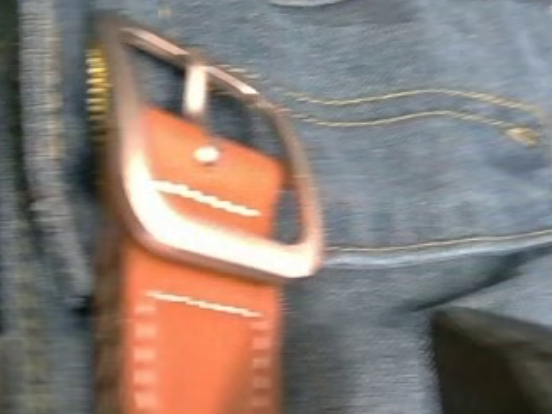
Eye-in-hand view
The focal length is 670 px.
Which object, pixel (454, 290) or the silver rectangular buckle seen at (210, 171), has more distance to the camera?
pixel (454, 290)
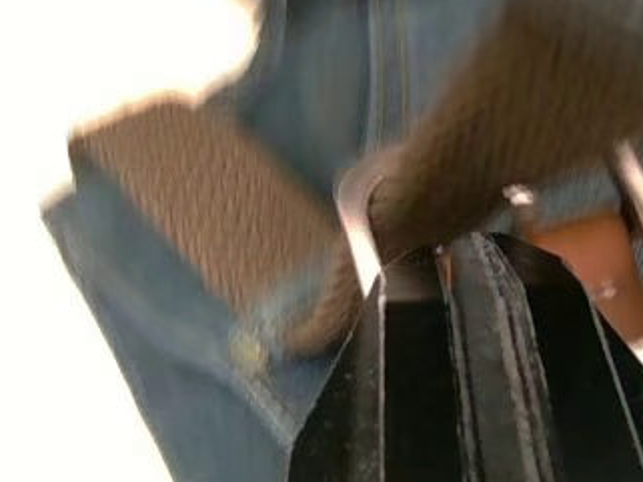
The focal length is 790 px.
Which object, pixel (419, 209) or pixel (595, 481), has more distance to the camera?
pixel (419, 209)
